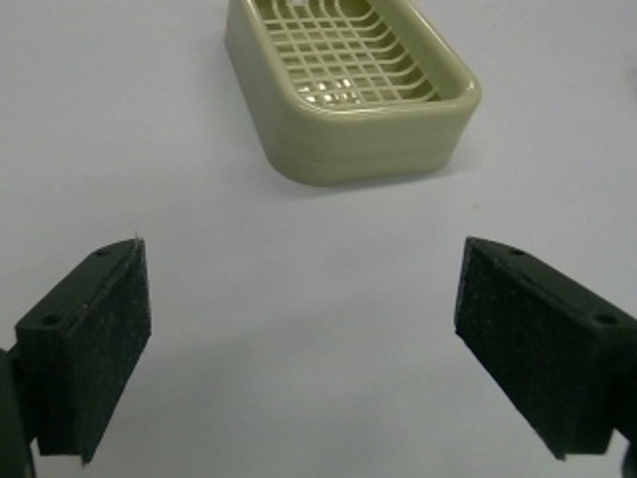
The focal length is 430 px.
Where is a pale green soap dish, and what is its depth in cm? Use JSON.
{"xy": [375, 120], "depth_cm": 15.8}
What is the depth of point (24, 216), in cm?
15.6
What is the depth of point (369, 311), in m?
0.147
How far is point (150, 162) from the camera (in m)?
0.176
